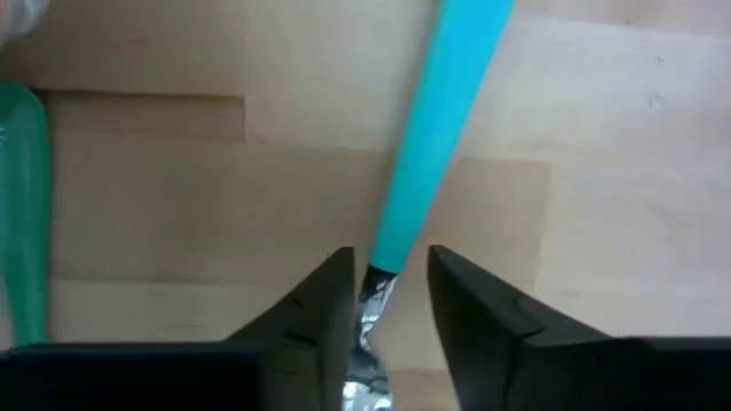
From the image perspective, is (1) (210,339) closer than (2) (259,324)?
No

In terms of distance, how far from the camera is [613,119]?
0.121 metres

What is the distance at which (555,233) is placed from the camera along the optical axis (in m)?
0.125

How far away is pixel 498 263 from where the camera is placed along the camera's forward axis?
0.408 ft

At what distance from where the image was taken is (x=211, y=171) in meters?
0.110

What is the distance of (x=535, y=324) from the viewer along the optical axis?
6.4 cm

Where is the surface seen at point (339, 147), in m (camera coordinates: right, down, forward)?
(-0.007, -0.017, 0.113)

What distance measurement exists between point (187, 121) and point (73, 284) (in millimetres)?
61

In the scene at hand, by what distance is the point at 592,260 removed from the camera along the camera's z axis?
12.8 centimetres

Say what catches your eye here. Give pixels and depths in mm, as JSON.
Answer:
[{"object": "teal-handled spoon", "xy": [434, 126], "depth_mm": 102}]

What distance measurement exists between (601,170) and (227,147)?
12.0cm

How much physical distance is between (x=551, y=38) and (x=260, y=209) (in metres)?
0.104

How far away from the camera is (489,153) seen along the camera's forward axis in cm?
11.8

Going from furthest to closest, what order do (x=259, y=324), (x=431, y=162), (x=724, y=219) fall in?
(x=724, y=219) → (x=431, y=162) → (x=259, y=324)

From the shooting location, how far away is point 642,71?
11.9 cm

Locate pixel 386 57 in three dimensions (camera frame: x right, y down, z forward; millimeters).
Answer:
(7, -43, 110)

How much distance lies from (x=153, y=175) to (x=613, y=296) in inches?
6.22

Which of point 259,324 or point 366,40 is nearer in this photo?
point 259,324
